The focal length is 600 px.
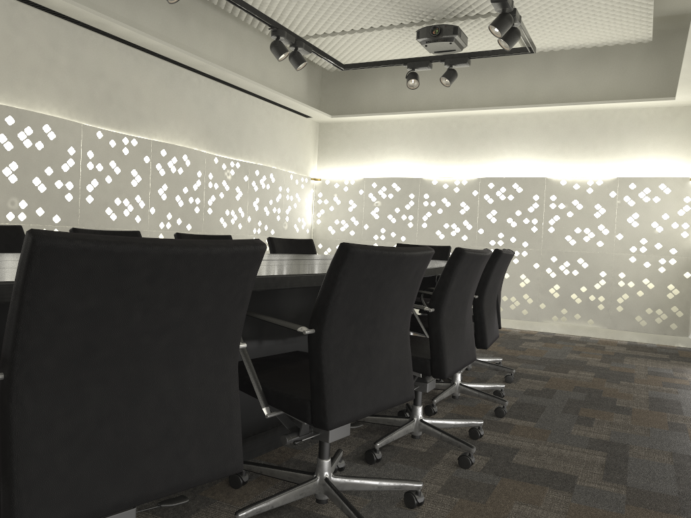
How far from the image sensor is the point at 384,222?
20.0ft

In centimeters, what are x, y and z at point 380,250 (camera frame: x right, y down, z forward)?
(8, -2, 144)

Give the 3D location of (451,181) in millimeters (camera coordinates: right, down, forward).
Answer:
(1026, -753, 5779)

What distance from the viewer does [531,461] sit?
215 cm

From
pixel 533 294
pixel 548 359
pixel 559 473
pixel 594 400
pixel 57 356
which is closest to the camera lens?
pixel 57 356

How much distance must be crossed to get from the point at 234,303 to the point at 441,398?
1.81m

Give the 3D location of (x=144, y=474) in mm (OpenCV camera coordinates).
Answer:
(-330, 355, 984)

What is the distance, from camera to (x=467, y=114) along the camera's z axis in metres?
5.77

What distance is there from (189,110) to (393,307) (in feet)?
12.0

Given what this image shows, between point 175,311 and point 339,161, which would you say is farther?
point 339,161

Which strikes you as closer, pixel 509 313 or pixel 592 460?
pixel 592 460

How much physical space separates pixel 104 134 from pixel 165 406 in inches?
133

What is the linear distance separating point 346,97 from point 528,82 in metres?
1.89

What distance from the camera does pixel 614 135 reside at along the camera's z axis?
207 inches

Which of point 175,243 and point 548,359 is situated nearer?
point 175,243

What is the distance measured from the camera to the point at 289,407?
4.84 feet

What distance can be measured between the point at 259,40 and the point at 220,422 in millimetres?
4988

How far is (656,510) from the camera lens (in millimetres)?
1783

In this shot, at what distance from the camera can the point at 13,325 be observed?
2.77ft

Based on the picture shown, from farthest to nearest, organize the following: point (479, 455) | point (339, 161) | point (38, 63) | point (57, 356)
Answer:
point (339, 161) → point (38, 63) → point (479, 455) → point (57, 356)

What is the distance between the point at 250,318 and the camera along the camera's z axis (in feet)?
6.54

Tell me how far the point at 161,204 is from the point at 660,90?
4223 mm

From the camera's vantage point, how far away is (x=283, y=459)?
80.6 inches
